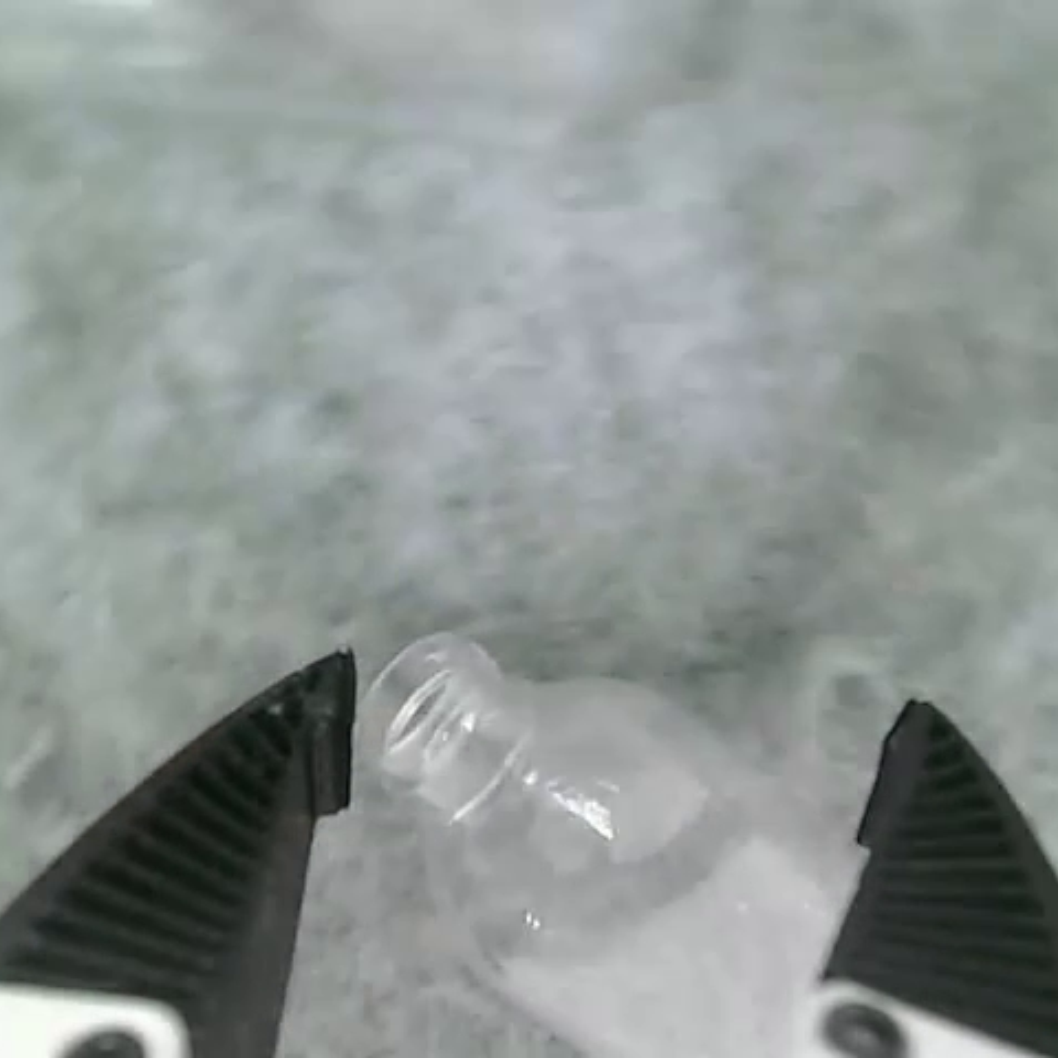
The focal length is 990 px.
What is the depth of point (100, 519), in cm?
12.9
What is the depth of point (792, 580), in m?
0.15
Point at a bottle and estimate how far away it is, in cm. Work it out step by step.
Location: (642, 887)
Opposite edges: (493, 986), (686, 709)
Apparent size = sqrt((686 - 493)**2 + (986 - 709)**2) = 338 px
Real size ~ 5.6 cm
Depth = focal length * real size / apparent size = 990 * 5.6 / 338 = 16.4 cm
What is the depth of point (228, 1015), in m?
0.08
